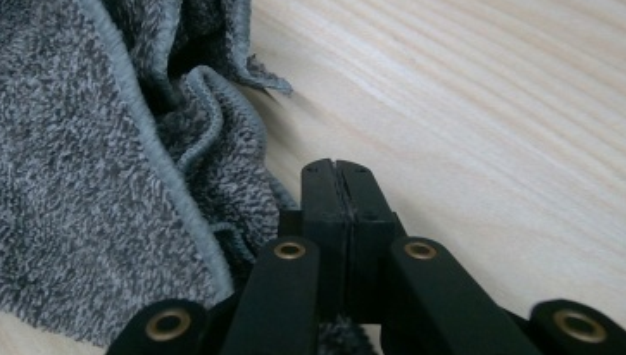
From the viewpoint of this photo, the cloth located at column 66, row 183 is 0.125 m away.
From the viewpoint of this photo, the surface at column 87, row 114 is 0.115 m away.
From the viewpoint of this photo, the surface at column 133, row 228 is 0.111 m away.
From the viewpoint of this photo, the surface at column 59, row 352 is 0.120 m away.
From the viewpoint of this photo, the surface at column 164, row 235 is 0.104 m away.
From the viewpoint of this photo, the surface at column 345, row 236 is 0.081 m away.
